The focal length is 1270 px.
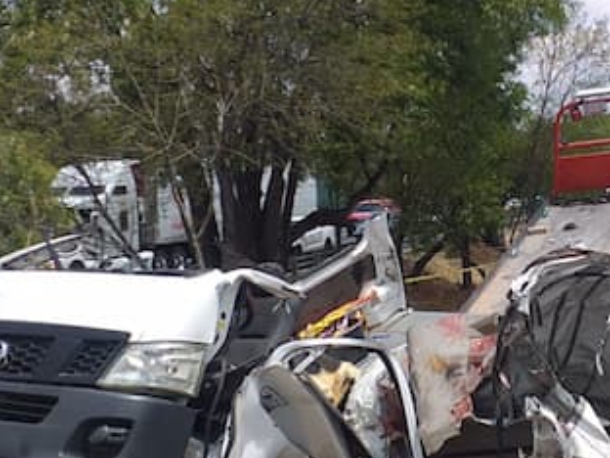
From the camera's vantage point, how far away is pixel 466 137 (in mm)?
18393

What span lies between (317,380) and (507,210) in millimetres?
18807

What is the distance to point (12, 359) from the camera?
5.68m

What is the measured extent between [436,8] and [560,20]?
2.68 meters

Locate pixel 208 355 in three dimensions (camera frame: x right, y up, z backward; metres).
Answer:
(-0.41, -0.55, -5.61)

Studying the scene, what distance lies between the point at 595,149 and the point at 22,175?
246 inches

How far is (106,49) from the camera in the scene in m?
13.4

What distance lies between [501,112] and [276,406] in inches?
553

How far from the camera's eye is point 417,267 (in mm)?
22411

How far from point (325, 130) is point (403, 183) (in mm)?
5389

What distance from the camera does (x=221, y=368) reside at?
18.7 ft

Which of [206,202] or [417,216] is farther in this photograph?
[417,216]

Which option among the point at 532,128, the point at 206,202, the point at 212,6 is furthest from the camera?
the point at 532,128

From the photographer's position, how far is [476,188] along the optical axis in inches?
790

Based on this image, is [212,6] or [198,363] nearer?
[198,363]

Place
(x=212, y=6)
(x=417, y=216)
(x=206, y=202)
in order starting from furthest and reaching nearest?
(x=417, y=216) > (x=206, y=202) > (x=212, y=6)

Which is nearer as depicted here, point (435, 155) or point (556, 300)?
point (556, 300)

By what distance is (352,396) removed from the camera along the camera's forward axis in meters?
5.77

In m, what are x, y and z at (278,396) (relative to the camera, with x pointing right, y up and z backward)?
(-0.11, -0.72, -5.53)

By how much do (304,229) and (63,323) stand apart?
13.0m

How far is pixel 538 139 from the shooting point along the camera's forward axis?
2547 centimetres

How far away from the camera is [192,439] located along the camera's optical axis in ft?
18.0

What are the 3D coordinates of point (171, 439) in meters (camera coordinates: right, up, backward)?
(-0.54, -0.85, -5.28)
